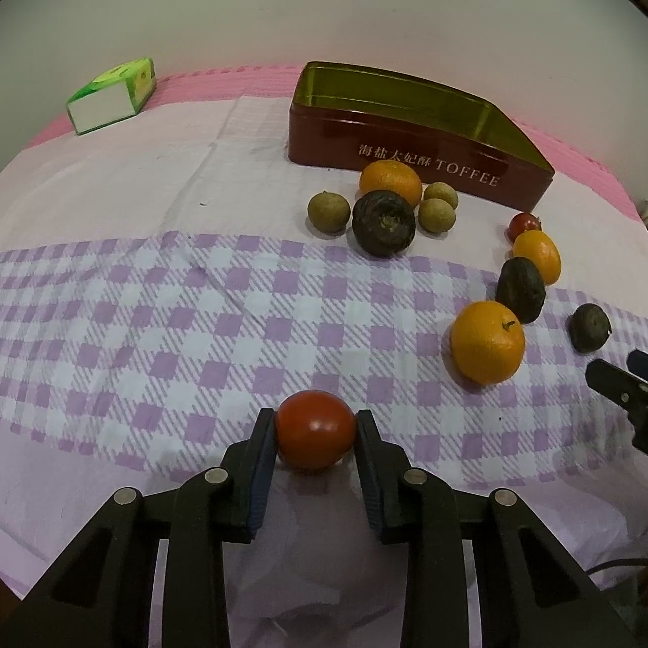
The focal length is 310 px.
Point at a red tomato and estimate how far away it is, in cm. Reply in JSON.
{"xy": [315, 435], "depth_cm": 10.3}
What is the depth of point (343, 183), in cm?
20.3
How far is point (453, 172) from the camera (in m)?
0.198
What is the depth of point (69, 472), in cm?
10.8
